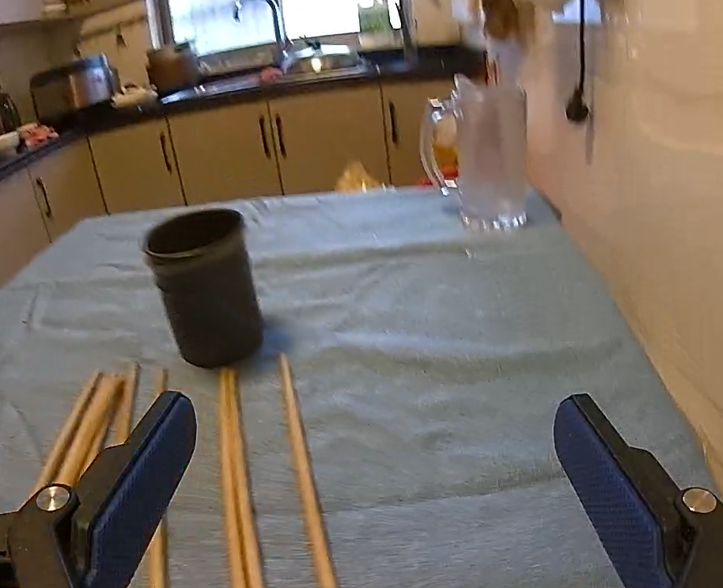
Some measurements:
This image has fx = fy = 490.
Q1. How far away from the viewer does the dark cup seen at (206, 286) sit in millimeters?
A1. It's 328 millimetres away.

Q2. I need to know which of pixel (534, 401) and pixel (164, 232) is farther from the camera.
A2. Pixel (164, 232), I'd say.

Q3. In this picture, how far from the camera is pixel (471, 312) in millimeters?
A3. The camera is 389 millimetres from pixel (471, 312).

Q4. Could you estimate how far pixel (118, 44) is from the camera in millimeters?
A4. Pixel (118, 44) sits about 1811 millimetres away.

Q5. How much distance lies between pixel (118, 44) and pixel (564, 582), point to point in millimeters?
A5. Looks like 2390 millimetres.

